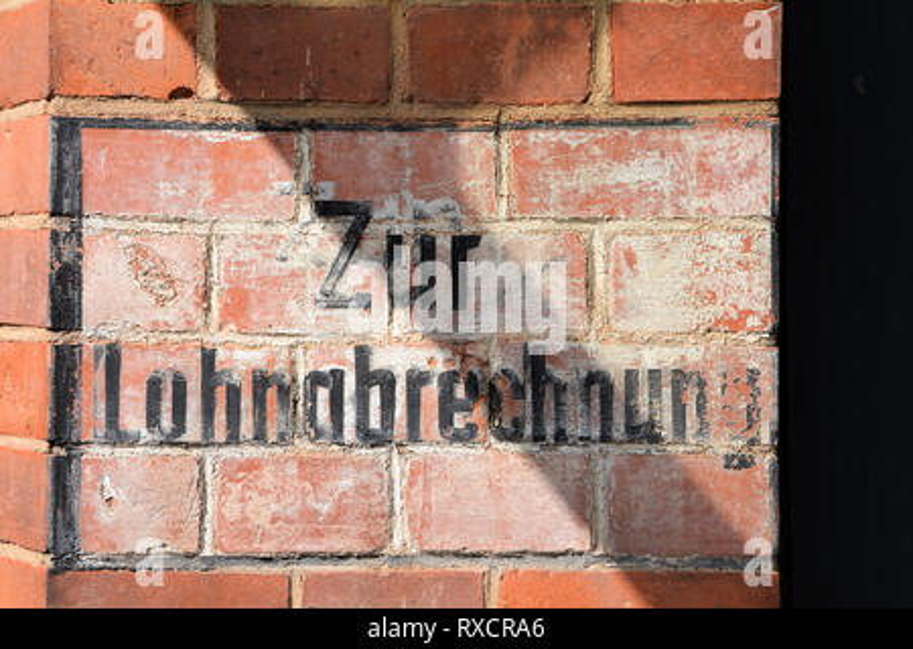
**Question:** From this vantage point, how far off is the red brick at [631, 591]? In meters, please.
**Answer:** Somewhere near 0.987 meters.

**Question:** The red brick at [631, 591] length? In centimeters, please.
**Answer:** About 19.0 centimeters.

